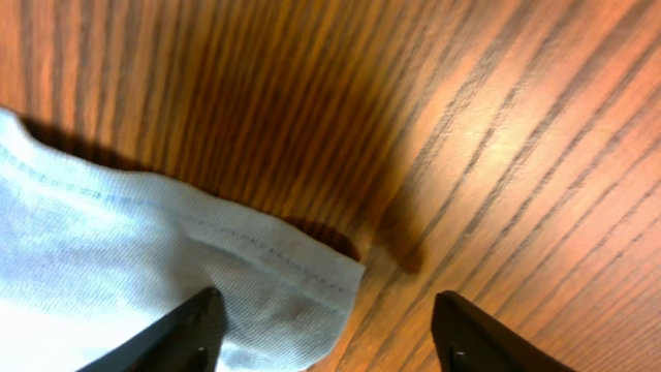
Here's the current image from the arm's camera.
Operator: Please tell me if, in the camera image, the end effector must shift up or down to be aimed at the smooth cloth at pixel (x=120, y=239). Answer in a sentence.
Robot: In this camera frame, the fingers aim at the smooth cloth once they move up.
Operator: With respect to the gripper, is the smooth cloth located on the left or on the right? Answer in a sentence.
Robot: With the gripper as reference, the smooth cloth sits to the left.
